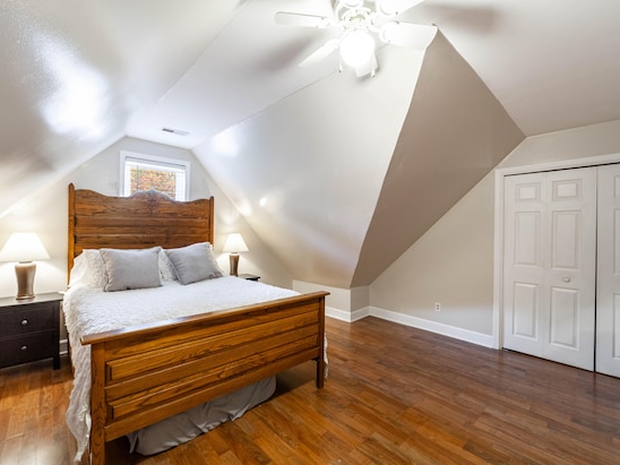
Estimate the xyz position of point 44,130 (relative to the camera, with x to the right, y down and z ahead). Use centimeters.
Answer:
(-127, -49, 137)

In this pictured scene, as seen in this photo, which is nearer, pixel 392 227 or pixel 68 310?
pixel 68 310

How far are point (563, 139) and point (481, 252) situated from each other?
135 cm

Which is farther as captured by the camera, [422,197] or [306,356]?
[422,197]

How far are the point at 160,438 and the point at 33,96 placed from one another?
1.80 metres

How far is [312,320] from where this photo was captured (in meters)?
2.42

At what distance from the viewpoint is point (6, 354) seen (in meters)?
2.32

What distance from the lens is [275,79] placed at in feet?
6.95

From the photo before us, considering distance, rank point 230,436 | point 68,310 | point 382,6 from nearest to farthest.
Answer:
point 382,6, point 230,436, point 68,310

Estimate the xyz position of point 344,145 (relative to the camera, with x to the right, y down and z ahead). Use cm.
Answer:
(29, -74, 247)

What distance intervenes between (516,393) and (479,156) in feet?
7.00

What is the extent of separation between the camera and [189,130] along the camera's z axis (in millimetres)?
3145

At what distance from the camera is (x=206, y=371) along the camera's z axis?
5.84ft

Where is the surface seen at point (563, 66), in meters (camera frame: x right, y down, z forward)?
(1.67, -1.09, 1.94)

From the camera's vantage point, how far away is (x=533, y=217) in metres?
3.08

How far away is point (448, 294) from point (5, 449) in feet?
13.2

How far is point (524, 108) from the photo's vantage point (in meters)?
2.51

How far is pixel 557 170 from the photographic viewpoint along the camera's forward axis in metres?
2.94

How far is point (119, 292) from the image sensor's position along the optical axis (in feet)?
8.44

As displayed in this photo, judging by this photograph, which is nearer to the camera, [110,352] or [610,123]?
[110,352]

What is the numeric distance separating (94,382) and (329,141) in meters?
2.24

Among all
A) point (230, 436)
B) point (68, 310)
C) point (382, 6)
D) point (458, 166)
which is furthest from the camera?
point (458, 166)

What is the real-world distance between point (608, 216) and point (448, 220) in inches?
53.9
